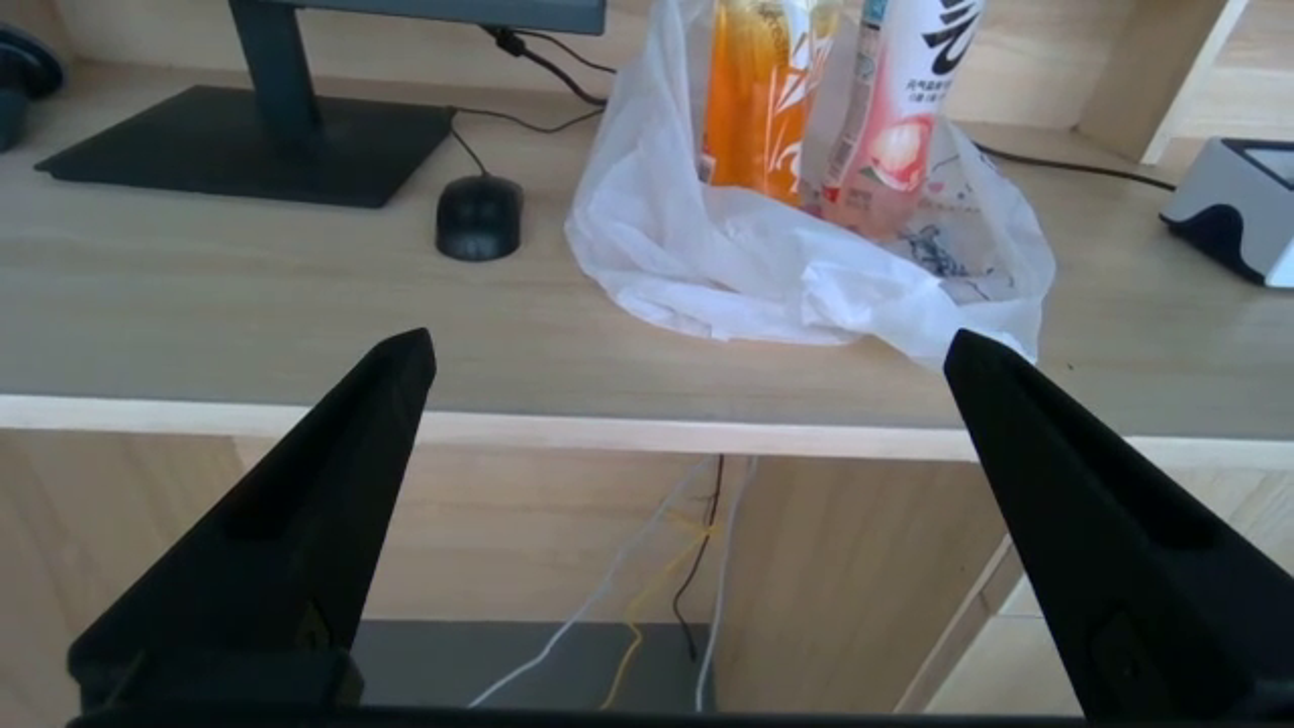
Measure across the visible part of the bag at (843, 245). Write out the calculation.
True span ≈ 28.5 cm
Edge pixels: (603, 122), (1035, 343)
Span in the image = √((1035 − 603)² + (343 − 122)²) = 485 px
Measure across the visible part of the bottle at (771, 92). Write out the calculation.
True span ≈ 5.7 cm
Edge pixels: (713, 80), (812, 102)
Span in the image = √((812 − 713)² + (102 − 80)²) = 101 px
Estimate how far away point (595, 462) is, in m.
0.94
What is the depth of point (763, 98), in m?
0.37
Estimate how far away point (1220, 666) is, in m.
0.07
